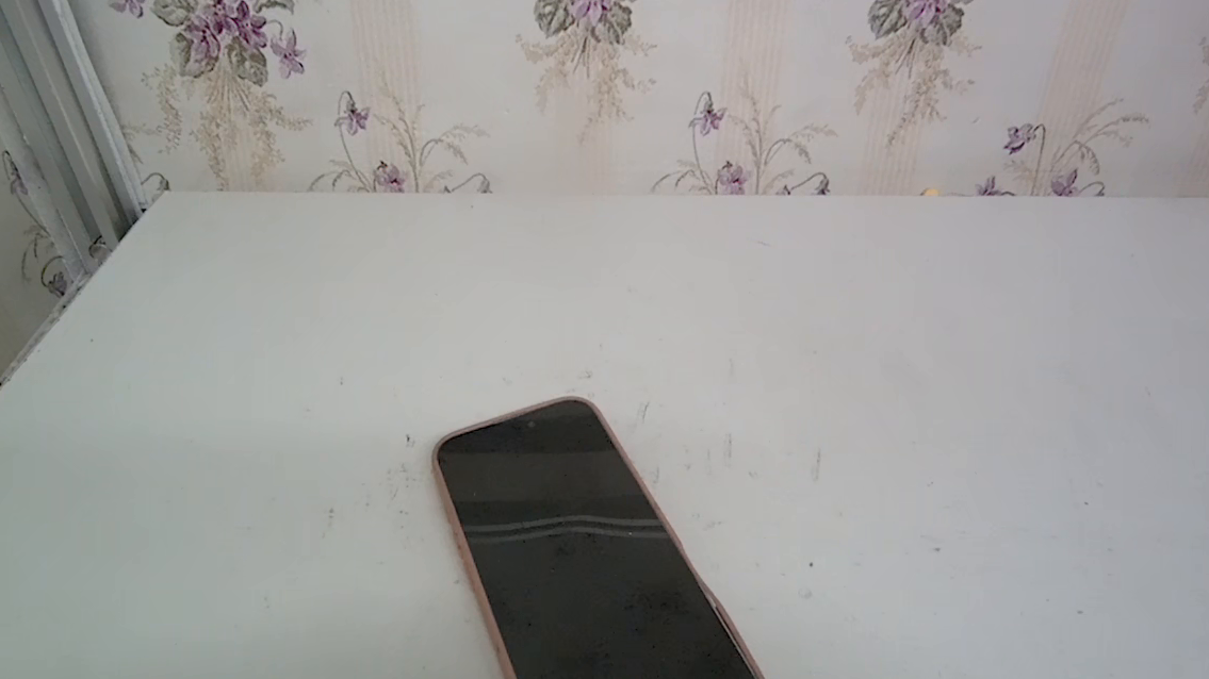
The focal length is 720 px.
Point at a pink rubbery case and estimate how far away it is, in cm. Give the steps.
Location: (598, 614)
Opposite edges: (495, 647), (683, 553)
Apparent span = √((683 − 495)² + (647 − 553)²) = 210 px
Physical span ≈ 7.2 cm
Distance = focal length × physical span / apparent span = 720 × 7.2 / 210 = 24.7 cm
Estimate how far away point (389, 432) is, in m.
0.317
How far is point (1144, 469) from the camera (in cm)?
30.1
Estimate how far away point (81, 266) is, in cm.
45.1
